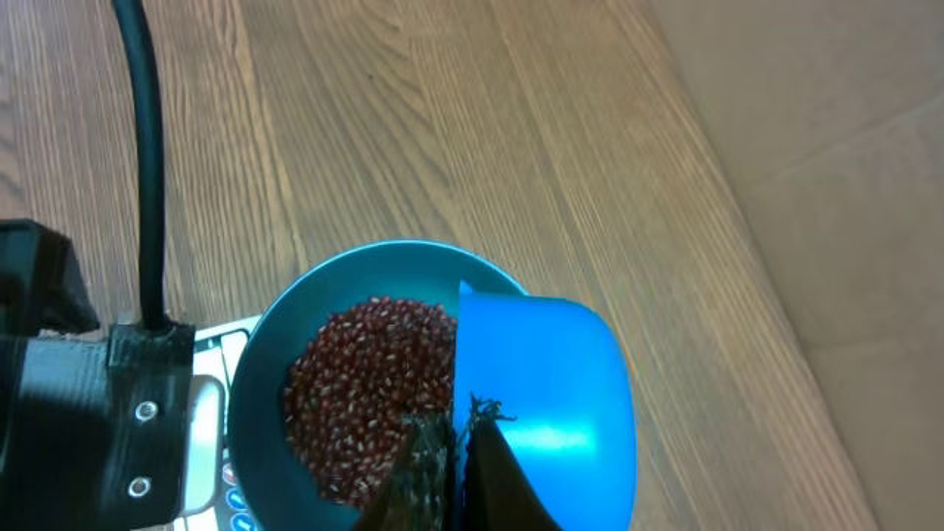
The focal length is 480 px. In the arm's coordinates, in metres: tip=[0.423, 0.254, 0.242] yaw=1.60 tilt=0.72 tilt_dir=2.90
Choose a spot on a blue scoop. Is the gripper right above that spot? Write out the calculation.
Blue scoop: pixel (553, 398)
Where the gripper would land: (391, 407)
Gap right in the image ≈ 0.018 m
Gap up in the image ≈ 0.007 m
Image right, in the arm's axes = (cos(yaw), sin(yaw)) = (cos(1.60), sin(1.60)) = (-0.029, 1.000)
Image up, in the arm's axes = (-sin(yaw), cos(yaw)) = (-1.000, -0.029)
Move = gap right × image right + gap up × image up = 0.018 × (-0.029, 1.000) + 0.007 × (-1.000, -0.029) = (-0.008, 0.018) m
Goal = tip + move = (0.423, 0.254) + (-0.008, 0.018) = (0.415, 0.272) m
Distance to move = √((-0.008)² + 0.018²) = 0.01970 m
Lined up (within 0.02 m)? 0.01970 < 0.02, so yes
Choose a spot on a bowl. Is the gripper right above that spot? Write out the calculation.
Bowl: pixel (282, 347)
Where the gripper would land: (391, 407)
Gap right in the image ≈ -0.061 m
Gap up in the image ≈ 0.031 m
Image right, in the arm's axes = (cos(yaw), sin(yaw)) = (cos(1.60), sin(1.60)) = (-0.029, 1.000)
Image up, in the arm's axes = (-sin(yaw), cos(yaw)) = (-1.000, -0.029)
Move = gap right × image right + gap up × image up = -0.061 × (-0.029, 1.000) + 0.031 × (-1.000, -0.029) = (-0.029, -0.062) m
Goal = tip + move = (0.423, 0.254) + (-0.029, -0.062) = (0.394, 0.192) m
Distance to move = √((-0.029)² + (-0.062)²) = 0.068 m
Lined up (within 0.02 m)? 0.068 ≥ 0.02, so no
